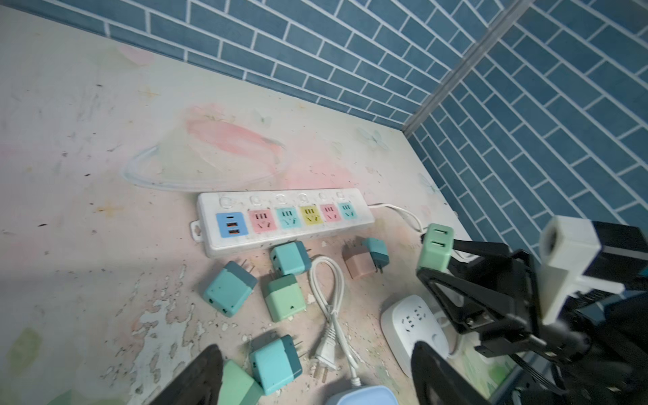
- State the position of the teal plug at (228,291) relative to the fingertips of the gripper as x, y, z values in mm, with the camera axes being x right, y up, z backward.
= (-96, -23, -161)
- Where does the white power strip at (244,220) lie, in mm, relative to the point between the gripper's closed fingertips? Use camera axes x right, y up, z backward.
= (-95, 52, -211)
